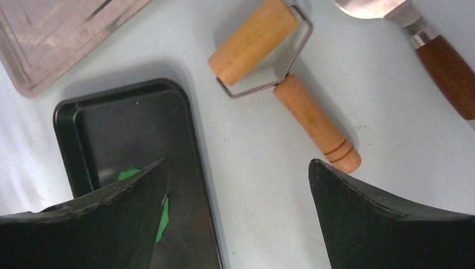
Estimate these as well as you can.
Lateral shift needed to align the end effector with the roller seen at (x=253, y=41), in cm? 1.4 centimetres right to line up with the roller seen at (x=253, y=41).
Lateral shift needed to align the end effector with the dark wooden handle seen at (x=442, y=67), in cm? 17.6 centimetres right to line up with the dark wooden handle seen at (x=442, y=67).
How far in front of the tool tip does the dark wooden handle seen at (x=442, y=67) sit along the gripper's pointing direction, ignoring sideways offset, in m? Looks like 0.095 metres.
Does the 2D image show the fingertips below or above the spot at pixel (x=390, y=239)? The fingertips appear above the spot at pixel (x=390, y=239) in the 2D image.
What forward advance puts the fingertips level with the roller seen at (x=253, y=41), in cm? It's 13.7 centimetres.
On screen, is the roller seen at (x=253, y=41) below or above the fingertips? In the frame, the roller seen at (x=253, y=41) is above the fingertips.
